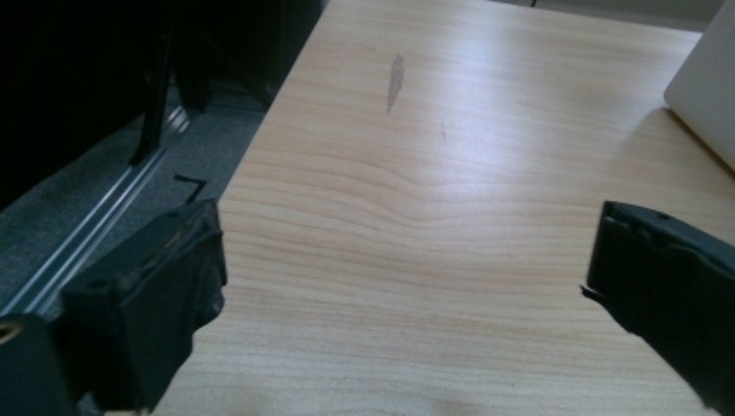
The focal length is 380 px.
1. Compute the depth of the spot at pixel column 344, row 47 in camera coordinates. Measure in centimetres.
30.3 cm, roughly.
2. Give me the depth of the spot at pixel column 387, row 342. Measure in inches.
Approximately 5.1 in.
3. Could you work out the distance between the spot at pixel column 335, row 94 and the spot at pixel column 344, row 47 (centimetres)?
Looks like 7.9 cm.
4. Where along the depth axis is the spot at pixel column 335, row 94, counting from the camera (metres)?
0.247 m or so.
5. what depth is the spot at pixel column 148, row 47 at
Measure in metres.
The depth is 1.074 m.
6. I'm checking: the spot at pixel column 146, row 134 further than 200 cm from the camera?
No.
